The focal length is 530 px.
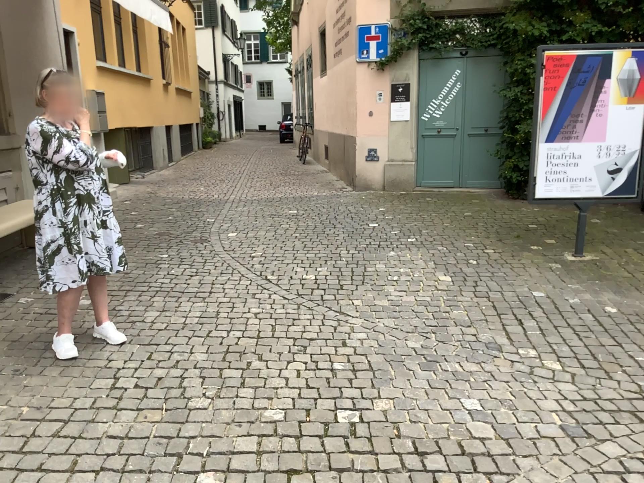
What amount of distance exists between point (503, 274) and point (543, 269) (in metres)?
0.44

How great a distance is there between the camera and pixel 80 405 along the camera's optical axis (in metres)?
2.59

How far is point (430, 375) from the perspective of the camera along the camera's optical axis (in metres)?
3.00

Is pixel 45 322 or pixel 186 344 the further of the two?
pixel 45 322

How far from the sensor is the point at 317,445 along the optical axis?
2.33m

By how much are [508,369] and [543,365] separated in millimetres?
245

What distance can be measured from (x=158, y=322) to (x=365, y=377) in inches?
60.0

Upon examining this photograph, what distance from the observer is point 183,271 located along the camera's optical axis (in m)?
4.76

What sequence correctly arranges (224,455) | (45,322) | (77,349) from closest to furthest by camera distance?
(224,455) < (77,349) < (45,322)

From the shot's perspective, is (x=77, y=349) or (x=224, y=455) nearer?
(x=224, y=455)

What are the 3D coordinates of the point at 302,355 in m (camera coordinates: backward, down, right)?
(-3.21, 0.68, -0.09)

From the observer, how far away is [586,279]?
466cm

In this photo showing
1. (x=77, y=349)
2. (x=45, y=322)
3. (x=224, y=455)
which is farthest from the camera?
(x=45, y=322)

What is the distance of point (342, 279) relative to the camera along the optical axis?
15.3 ft

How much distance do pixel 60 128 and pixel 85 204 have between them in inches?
16.4

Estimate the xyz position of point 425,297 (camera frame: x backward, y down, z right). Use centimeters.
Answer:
(-422, 44, 86)

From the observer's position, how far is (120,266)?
3180mm

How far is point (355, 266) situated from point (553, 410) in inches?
99.8

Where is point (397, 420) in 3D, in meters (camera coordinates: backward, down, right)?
(-2.55, 0.85, 0.39)

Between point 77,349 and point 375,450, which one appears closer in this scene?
point 375,450

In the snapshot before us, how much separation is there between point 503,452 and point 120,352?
2165 mm

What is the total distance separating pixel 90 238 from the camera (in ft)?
9.76

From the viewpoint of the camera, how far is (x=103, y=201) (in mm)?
3041
